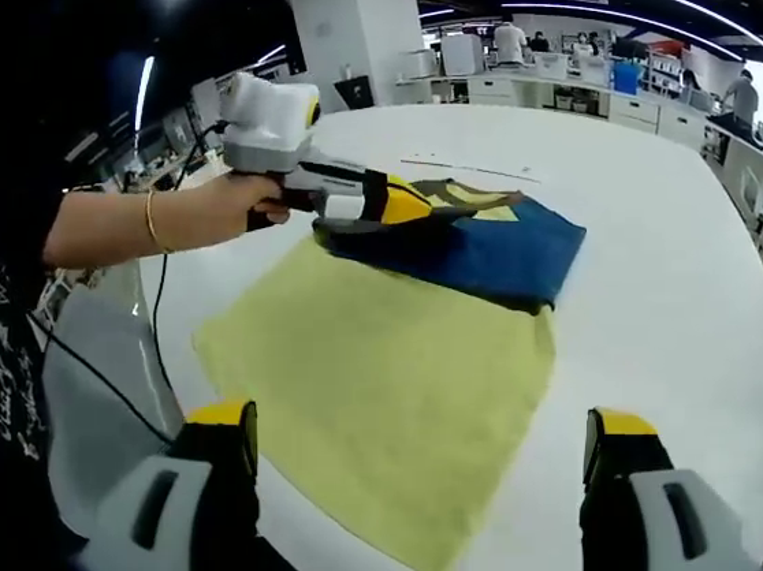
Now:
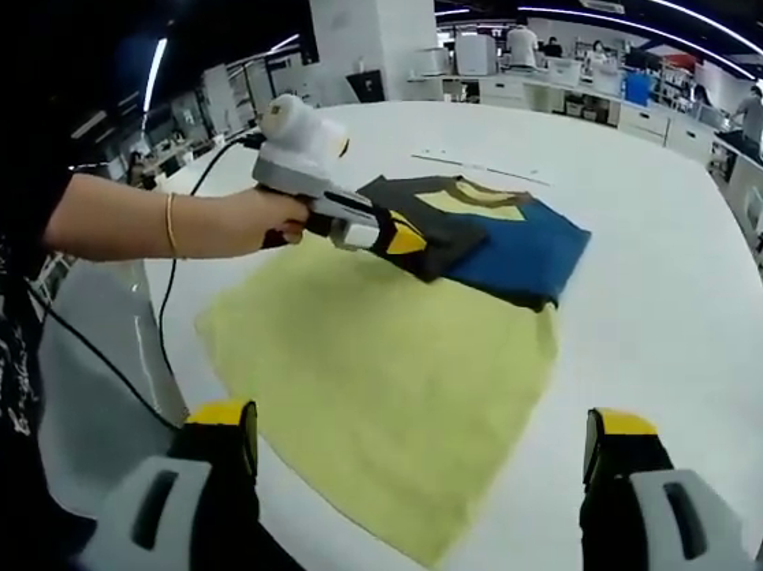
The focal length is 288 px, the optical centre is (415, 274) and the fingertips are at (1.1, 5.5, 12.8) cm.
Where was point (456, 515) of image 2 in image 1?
[457, 527]
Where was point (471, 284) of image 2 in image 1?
[466, 291]
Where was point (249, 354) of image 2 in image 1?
[246, 370]
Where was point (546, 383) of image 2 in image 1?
[544, 386]
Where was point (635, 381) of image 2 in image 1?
[636, 379]
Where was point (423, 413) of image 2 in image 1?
[420, 423]
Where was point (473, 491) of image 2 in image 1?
[475, 502]
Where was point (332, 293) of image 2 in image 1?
[328, 304]
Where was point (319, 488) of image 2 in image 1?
[318, 502]
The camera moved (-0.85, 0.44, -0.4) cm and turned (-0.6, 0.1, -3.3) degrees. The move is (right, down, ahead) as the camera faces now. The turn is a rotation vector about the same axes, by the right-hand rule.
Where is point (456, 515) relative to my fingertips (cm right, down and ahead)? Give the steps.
Same point in image 1: (457, 527)
Lens distortion: too large to triangulate
Estimated depth ≈ 13.6 cm
Right of the camera ≈ 2.6 cm
Down from the camera ≈ 15.7 cm
From the fingertips = (right, down, depth) - fingertips = (2.6, 15.7, 13.6) - (1.1, 5.5, 12.8) = (1.5, 10.2, 0.8) cm
If I closed now, would that point be between the fingertips? no
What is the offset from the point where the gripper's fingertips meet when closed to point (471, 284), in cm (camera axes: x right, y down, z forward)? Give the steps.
Same point in image 1: (466, 291)
Lens distortion: small
Without the rotation = (466, 291) rotated by (0.6, -0.1, 3.3) degrees = (464, 291)
Parallax in x = 464 - 471 = -7 px, too small to triangulate
Estimated depth ≈ 28.7 cm
Right of the camera = (x - centre x) · depth / focal length = (471 - 415) · 28.7 / 288 = 5.6 cm
Down from the camera = (y - centre y) · depth / focal length = (284 - 274) · 28.7 / 288 = 1.0 cm
From the fingertips = (right, down, depth) - fingertips = (5.6, 1.0, 28.7) - (1.1, 5.5, 12.8) = (4.5, -4.5, 15.9) cm
If I closed now, would that point be between the fingertips? no
